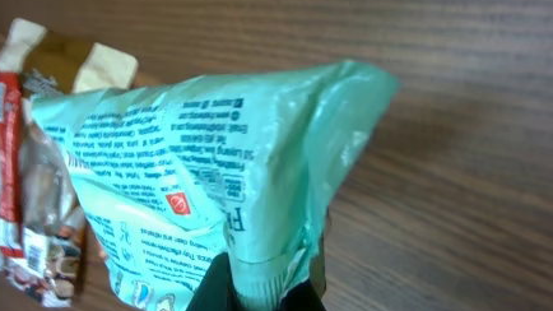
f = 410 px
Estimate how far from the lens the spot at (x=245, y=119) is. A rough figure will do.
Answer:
Around 8 cm.
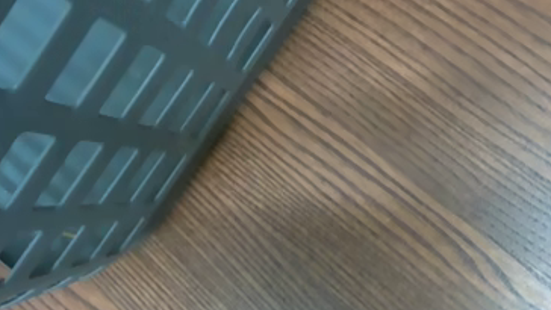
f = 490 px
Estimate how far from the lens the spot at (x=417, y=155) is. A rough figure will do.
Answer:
Around 25 cm.
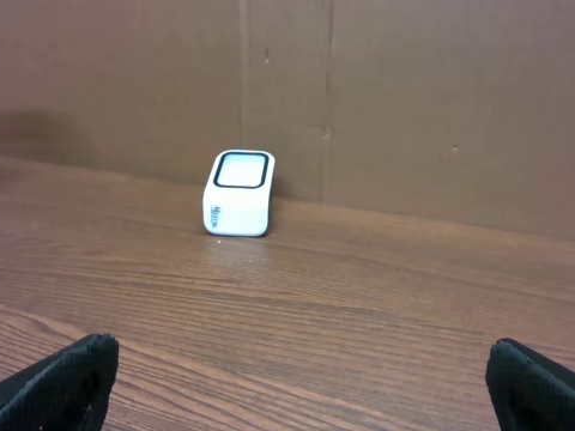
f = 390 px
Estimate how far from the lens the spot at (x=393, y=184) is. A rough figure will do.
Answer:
Around 60 cm.
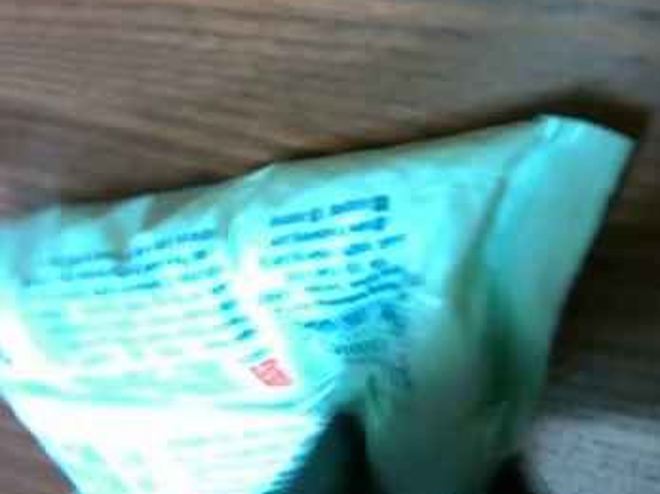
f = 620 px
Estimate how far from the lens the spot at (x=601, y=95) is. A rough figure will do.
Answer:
Around 7 cm.
